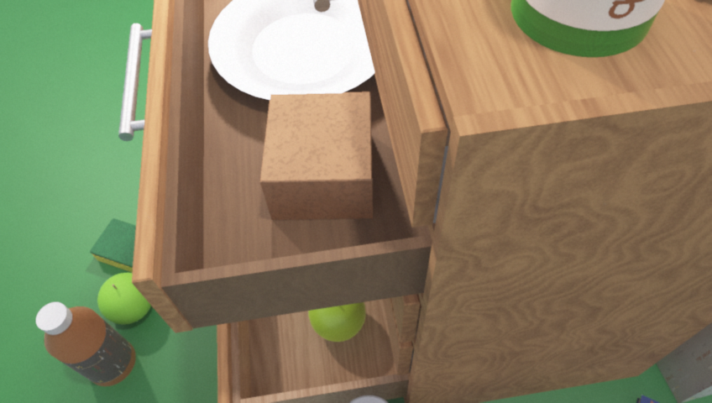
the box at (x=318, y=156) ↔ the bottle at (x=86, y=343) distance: 14.5 inches
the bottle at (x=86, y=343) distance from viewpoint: 23.1 inches
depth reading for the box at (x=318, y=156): 15.7 inches
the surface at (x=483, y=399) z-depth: 25.0 inches
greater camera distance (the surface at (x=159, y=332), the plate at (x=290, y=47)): The surface at (x=159, y=332)
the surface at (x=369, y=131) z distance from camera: 16.2 inches
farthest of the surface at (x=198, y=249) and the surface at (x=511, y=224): The surface at (x=198, y=249)
